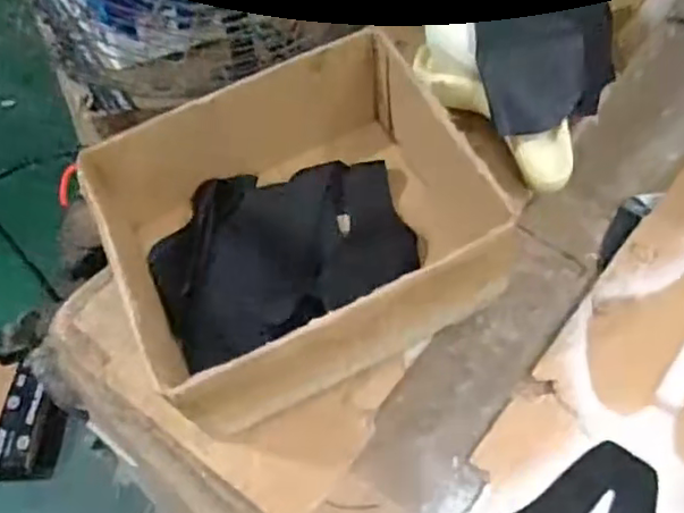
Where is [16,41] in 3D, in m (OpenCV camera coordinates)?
(-1.058, -0.699, 2.381)

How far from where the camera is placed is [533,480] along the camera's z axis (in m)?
0.626

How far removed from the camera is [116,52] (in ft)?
4.419

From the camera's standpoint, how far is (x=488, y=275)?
64.9 cm

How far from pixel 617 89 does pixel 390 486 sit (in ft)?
1.810

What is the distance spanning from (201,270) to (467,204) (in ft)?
0.927

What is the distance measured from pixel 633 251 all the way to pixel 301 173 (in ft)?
1.183

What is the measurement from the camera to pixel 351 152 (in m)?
0.800

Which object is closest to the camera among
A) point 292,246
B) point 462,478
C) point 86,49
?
point 462,478

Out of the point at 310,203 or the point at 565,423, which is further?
the point at 310,203

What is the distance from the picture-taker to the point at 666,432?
0.653 meters

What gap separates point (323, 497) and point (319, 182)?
0.325 meters

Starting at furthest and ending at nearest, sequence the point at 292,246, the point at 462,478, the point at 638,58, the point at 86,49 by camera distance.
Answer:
the point at 86,49
the point at 638,58
the point at 292,246
the point at 462,478

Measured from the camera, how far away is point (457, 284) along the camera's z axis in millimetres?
626

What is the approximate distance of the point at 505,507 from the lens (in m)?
0.618

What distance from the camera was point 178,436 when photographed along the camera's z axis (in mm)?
685

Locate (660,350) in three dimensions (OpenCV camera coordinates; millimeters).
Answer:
(312, 92, 692)

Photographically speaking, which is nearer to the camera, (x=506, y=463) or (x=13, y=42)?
(x=506, y=463)

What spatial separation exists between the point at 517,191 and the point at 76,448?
1.123m

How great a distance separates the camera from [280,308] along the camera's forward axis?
675 millimetres

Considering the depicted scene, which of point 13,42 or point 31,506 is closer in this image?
point 31,506

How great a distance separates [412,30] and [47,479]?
1.147m

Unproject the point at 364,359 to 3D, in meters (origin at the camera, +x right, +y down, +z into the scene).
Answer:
(0.021, 0.093, 0.652)
